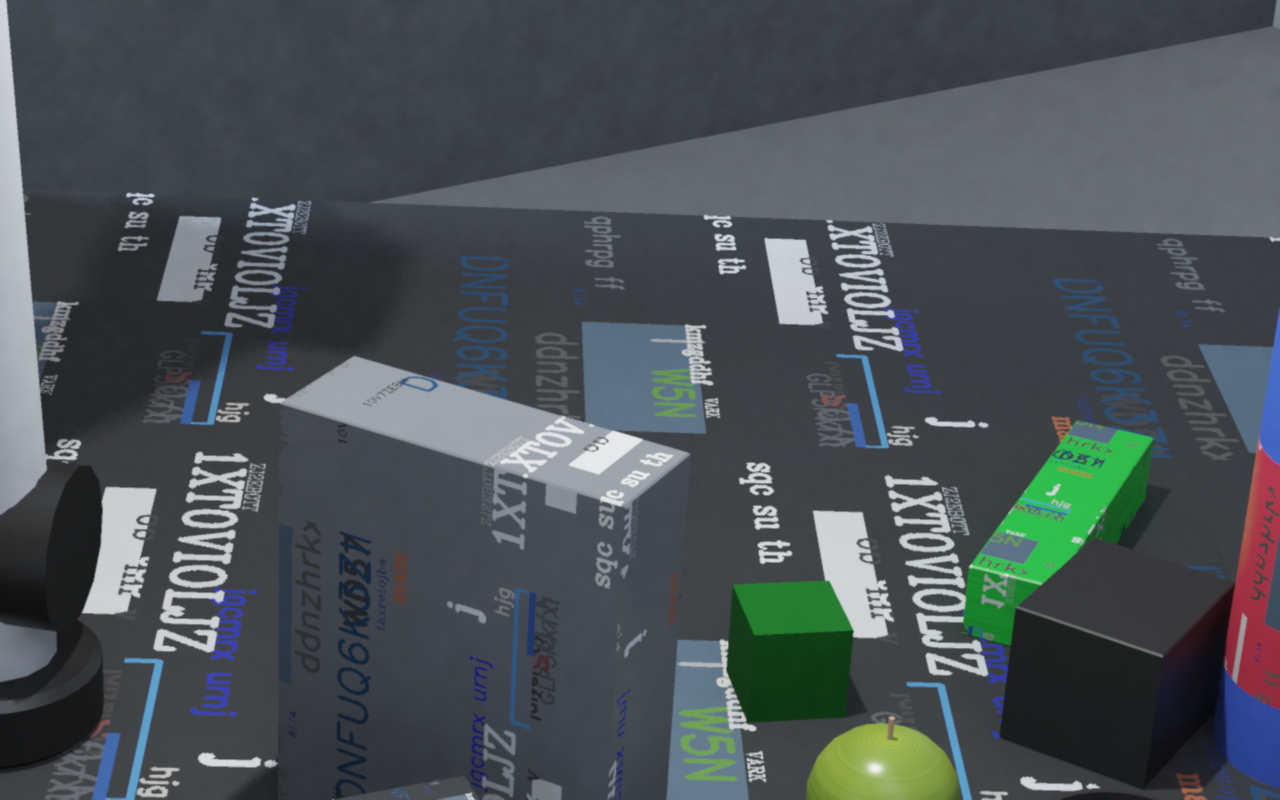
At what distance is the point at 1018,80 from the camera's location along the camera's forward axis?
14.917 ft

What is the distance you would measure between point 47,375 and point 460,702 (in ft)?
1.756

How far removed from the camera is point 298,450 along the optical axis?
1.253m

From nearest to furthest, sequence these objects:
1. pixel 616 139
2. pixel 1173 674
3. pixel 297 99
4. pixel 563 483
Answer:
pixel 563 483 < pixel 1173 674 < pixel 297 99 < pixel 616 139

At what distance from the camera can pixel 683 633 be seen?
1.488 metres

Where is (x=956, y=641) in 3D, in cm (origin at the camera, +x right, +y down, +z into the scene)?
(15.6, 11.9, 149.6)

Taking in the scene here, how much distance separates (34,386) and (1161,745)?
0.530m

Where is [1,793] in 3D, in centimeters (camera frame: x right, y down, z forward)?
(-27.9, 17.2, 133.0)

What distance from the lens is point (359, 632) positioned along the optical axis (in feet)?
4.179

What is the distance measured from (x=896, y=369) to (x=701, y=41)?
8.065 feet

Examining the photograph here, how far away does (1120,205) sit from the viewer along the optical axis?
161.91 inches

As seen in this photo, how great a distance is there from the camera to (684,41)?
4172mm

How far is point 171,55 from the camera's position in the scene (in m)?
3.720

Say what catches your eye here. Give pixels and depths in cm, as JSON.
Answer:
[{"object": "box", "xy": [1116, 661], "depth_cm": 136.7}]

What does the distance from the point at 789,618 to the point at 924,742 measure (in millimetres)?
132

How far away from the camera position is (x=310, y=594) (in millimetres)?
1279

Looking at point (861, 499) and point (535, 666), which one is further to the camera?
point (861, 499)

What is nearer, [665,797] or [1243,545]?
[665,797]
